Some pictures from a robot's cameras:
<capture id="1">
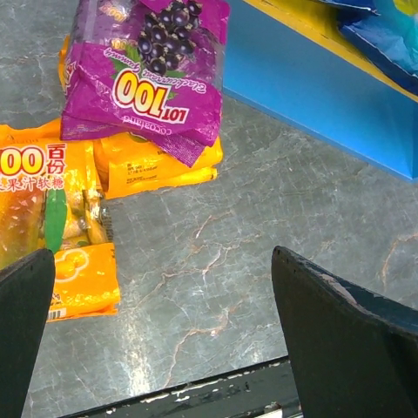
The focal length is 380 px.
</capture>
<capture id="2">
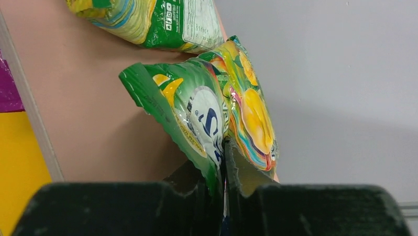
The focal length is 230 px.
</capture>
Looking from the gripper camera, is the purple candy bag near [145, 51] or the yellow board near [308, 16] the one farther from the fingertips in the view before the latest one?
the yellow board

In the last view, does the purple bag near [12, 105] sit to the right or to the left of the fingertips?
left

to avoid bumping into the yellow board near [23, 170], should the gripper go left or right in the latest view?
right

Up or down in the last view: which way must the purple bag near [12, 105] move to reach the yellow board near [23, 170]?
down

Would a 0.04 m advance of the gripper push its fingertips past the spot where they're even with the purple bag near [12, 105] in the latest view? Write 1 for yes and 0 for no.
1

